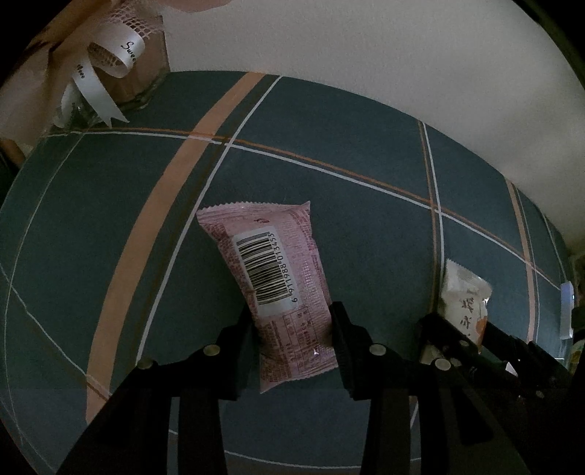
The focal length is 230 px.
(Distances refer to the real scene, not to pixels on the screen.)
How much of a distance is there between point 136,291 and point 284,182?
13.3cm

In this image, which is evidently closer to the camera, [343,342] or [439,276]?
[343,342]

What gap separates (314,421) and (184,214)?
16.5 centimetres

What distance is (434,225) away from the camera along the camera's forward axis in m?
0.168

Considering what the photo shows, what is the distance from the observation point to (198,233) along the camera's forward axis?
0.144 metres

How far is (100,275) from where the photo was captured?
0.123 meters

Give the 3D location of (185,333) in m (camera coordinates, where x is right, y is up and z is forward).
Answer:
(-0.065, -0.051, 0.121)

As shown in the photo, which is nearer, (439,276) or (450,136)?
(439,276)

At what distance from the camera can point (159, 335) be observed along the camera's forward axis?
0.118 metres

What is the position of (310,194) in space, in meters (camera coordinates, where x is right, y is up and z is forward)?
(0.014, 0.042, 0.163)

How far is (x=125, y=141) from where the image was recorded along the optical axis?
0.548 ft

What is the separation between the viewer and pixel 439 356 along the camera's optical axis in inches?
4.60

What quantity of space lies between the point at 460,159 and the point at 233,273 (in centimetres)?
30.4

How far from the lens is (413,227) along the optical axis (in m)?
0.165

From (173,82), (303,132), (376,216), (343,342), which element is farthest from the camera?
(173,82)

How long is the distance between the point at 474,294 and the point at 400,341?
79mm

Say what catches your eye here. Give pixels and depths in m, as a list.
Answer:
- barcode label (271,270): 0.100 m
- dark teal tablecloth (347,227): 0.157 m

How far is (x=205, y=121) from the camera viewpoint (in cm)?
18.2
